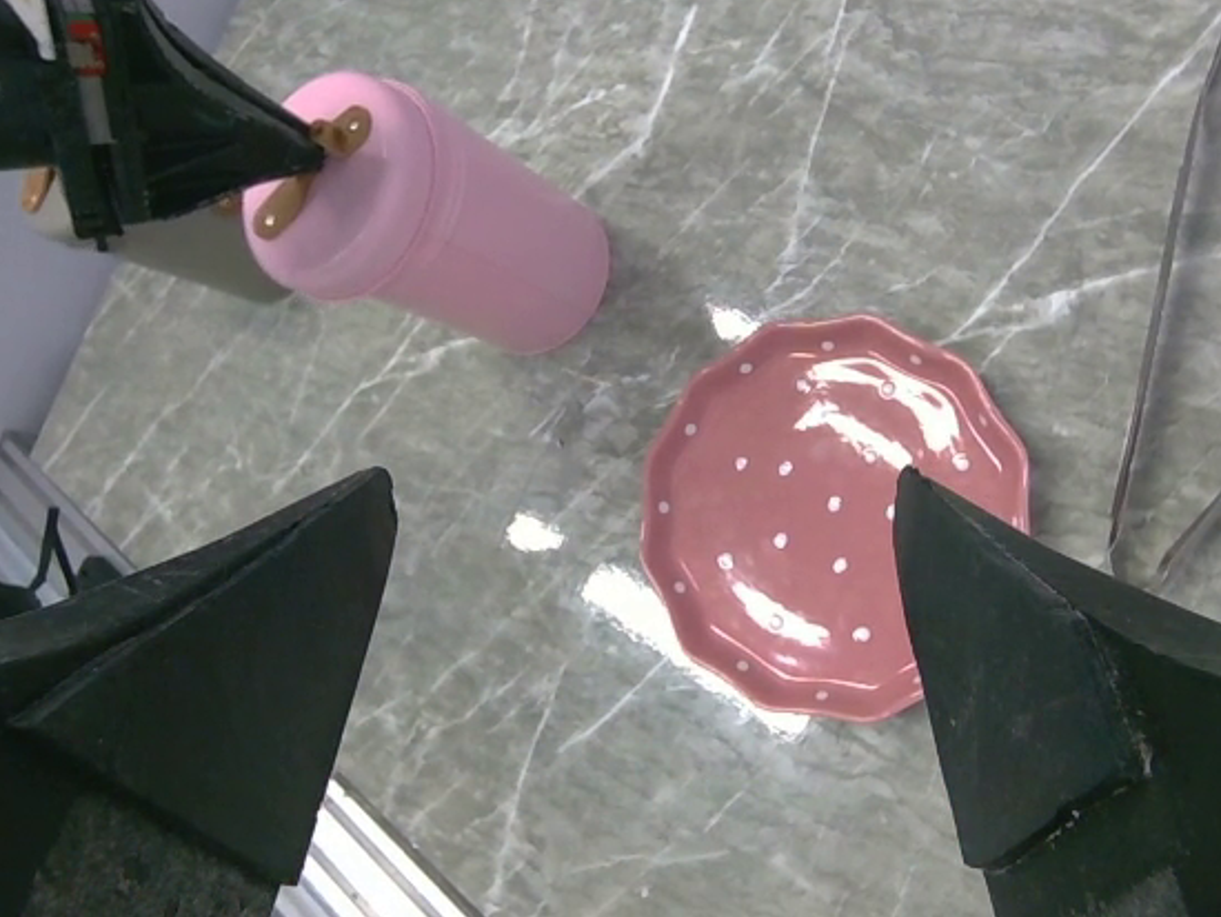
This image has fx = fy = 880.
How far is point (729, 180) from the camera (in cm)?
51.0
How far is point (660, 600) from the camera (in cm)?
47.7
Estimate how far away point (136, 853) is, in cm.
8.0
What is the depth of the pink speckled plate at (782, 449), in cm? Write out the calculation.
True span ≈ 19.1 cm
Opposite edges: (721, 675), (927, 345)
Span in the image = √((927 - 721)² + (675 - 345)²) = 389 px
Depth = focal length × true span / span in the image = 880 × 19.1 / 389 = 43.2 cm
